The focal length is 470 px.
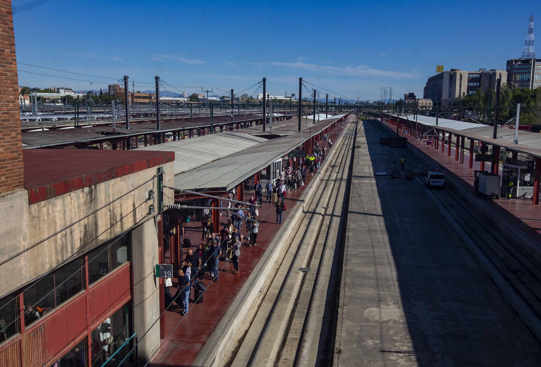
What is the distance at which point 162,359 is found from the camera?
9023 millimetres

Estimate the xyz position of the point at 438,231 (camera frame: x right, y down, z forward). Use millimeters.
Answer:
(7591, 2152, 21281)

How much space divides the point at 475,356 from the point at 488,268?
7.03m

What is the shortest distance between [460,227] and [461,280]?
25.5 ft

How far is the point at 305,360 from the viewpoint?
1026 cm

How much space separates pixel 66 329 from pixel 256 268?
297 inches

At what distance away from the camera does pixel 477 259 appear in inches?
675

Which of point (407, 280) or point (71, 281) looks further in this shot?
point (407, 280)

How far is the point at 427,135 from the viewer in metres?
65.5

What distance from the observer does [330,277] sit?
51.8 ft

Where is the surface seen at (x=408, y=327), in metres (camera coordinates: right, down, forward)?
(3.34, 3.50, 11.46)

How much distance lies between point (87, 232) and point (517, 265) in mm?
15022

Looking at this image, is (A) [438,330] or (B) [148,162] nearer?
(B) [148,162]

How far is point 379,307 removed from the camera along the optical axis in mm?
12734

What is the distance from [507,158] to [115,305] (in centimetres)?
2562

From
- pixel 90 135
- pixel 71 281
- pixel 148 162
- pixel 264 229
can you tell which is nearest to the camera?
pixel 71 281

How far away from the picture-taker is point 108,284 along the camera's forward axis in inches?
326

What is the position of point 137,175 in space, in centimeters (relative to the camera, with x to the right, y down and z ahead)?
(-243, -15, 859)

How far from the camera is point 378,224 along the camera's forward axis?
2231 cm

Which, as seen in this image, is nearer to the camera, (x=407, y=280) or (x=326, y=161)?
(x=407, y=280)

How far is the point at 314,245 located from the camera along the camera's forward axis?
19312mm

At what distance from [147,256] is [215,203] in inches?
292

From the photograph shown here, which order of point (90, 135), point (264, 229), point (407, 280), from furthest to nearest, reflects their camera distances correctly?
1. point (90, 135)
2. point (264, 229)
3. point (407, 280)
